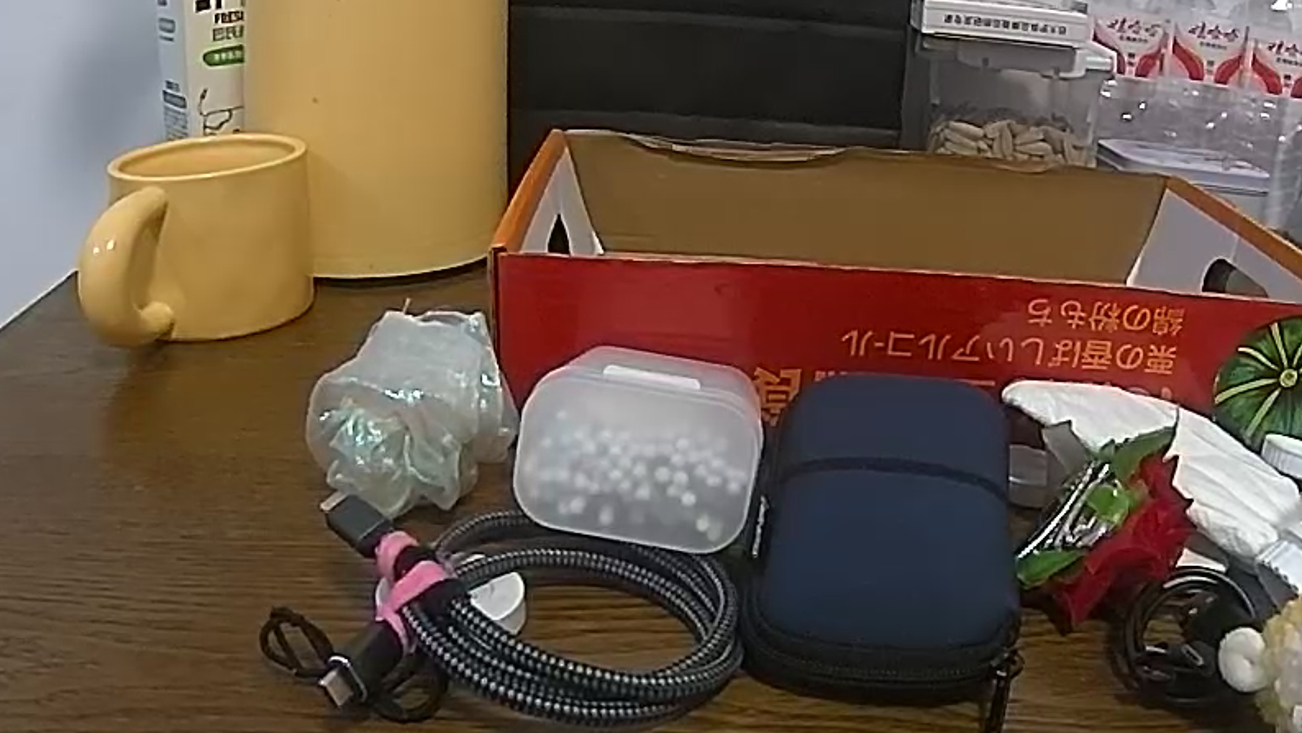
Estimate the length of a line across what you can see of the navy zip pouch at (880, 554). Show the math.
Actual span ≈ 6.8 cm
Opposite edges: (757, 538), (1014, 573)
Apparent span = √((1014 − 757)² + (573 − 538)²) = 259 px
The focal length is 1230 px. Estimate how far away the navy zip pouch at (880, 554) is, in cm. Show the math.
Distance = focal length × actual span / apparent span = 1230 × 6.8 / 259 = 32.3 cm
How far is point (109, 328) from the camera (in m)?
0.46
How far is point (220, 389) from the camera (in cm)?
46.3
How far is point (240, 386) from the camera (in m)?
0.47
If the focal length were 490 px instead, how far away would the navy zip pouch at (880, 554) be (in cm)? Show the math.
Distance = focal length × actual span / apparent span = 490 × 6.8 / 259 = 12.9 cm
